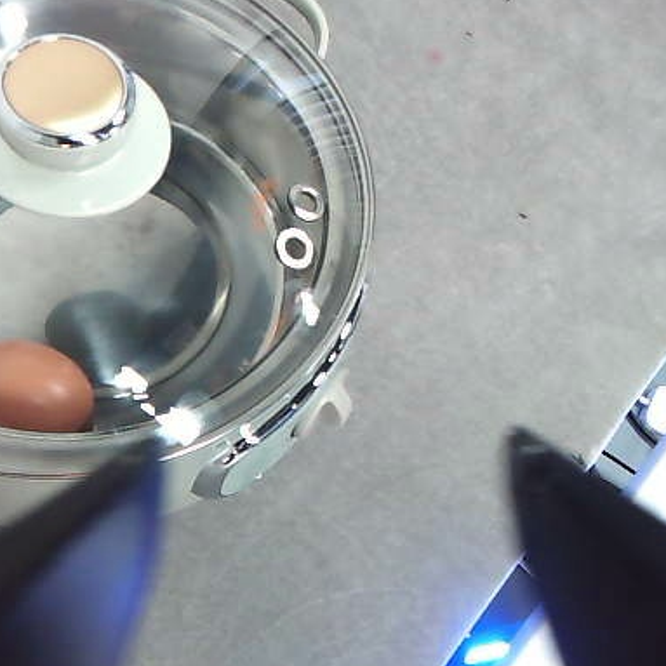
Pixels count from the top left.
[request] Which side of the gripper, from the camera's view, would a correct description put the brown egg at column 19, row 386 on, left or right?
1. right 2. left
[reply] 2
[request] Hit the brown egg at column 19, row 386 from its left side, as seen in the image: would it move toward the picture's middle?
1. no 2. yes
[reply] 2
